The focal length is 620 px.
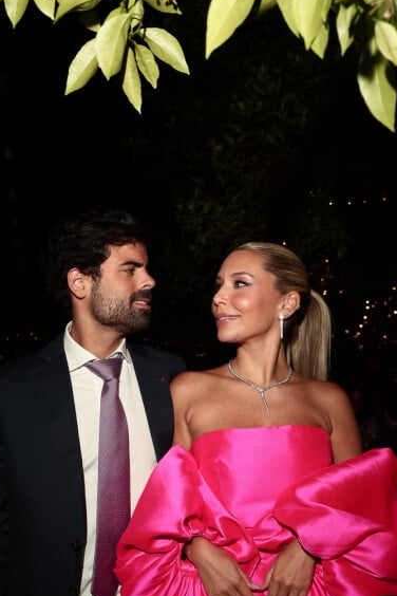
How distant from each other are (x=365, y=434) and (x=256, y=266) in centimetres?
519

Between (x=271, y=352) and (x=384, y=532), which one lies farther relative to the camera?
(x=271, y=352)

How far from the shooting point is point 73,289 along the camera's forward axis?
2081 millimetres

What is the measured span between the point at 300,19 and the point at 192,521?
129cm

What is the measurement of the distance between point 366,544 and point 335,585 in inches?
5.7

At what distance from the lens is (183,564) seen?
172 centimetres

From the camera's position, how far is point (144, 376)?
6.64ft

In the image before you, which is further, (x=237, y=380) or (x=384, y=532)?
(x=237, y=380)

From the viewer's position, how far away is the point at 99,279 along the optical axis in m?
2.07

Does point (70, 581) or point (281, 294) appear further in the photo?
point (281, 294)

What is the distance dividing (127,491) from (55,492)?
0.21 meters

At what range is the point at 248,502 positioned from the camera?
1.78 meters

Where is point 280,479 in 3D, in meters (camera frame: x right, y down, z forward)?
(0.24, 0.54, 1.79)

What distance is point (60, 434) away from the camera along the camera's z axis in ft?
5.95

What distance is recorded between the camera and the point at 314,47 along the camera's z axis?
3.20 ft

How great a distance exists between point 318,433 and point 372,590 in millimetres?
467

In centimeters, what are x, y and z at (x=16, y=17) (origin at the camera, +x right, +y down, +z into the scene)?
(-34, -52, 121)

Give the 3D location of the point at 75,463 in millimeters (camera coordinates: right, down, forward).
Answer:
(-364, 490, 1790)

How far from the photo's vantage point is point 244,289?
197cm

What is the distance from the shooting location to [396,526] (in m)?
1.74

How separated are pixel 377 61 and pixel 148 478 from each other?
4.42ft
